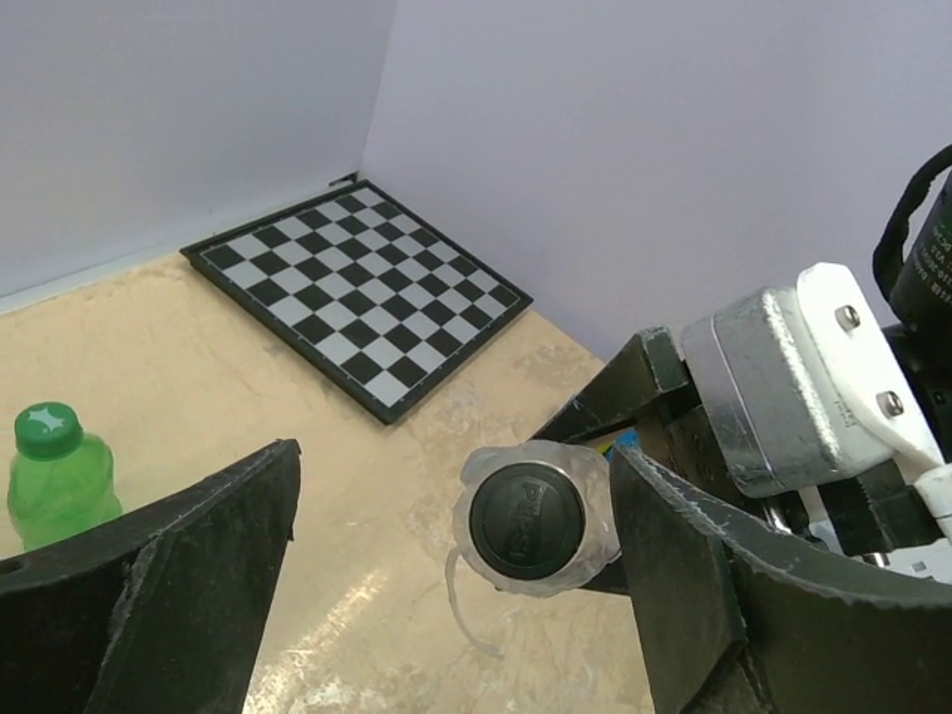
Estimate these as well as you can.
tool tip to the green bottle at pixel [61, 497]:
13.0 inches
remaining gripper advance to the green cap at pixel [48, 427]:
4.4 inches
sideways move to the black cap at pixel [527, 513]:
right by 0.7 inches
